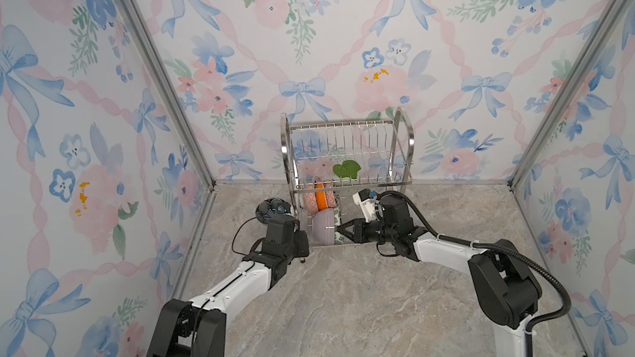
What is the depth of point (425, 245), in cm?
70.3
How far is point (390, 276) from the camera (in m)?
0.978
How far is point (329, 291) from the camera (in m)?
0.951
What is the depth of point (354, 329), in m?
0.879
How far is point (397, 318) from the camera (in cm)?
89.8
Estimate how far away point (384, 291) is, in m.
0.952
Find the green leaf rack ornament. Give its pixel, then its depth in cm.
(349, 168), 88.5 cm
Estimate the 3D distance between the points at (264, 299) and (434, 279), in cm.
51.3
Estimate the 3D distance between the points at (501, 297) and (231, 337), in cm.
68.3
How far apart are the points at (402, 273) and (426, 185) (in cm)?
40.1
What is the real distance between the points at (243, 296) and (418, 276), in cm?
59.6
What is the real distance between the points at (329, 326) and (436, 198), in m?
0.619
